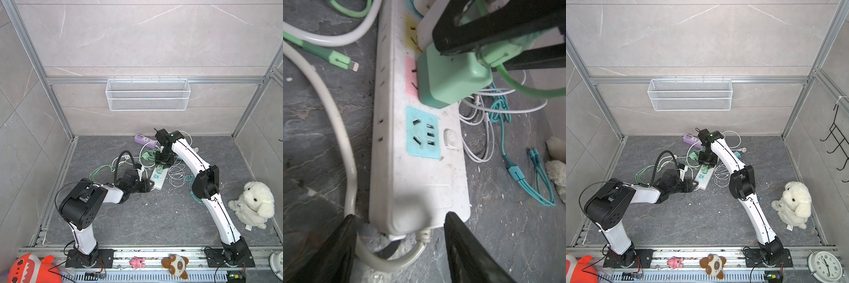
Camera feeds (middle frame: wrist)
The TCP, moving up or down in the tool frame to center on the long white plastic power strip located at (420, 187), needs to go 11 mm up.
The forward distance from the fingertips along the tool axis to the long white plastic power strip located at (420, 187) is 18 mm.
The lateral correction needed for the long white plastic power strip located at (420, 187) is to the right.
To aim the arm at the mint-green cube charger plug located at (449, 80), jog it 31 mm right and 71 mm up.
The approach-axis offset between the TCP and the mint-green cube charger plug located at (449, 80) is 41 mm.
